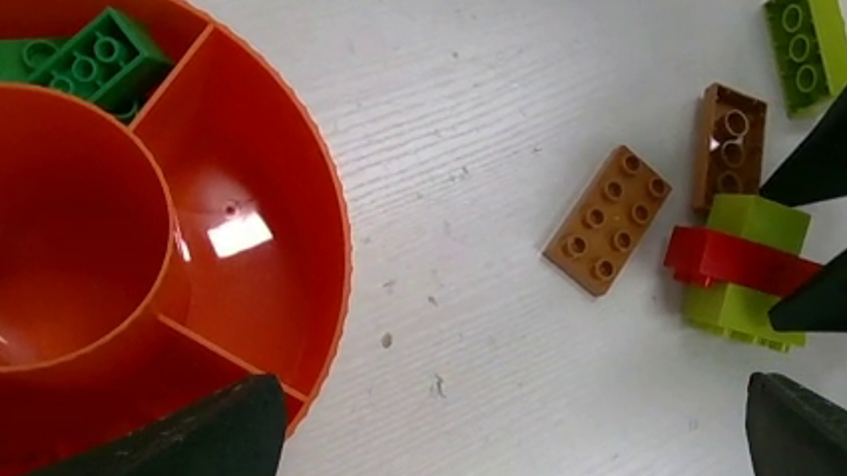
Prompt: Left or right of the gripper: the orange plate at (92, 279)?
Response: Left

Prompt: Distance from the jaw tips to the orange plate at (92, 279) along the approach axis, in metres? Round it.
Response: Approximately 0.08m

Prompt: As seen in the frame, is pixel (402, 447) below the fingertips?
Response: Yes

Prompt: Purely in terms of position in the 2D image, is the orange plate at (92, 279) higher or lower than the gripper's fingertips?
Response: Higher

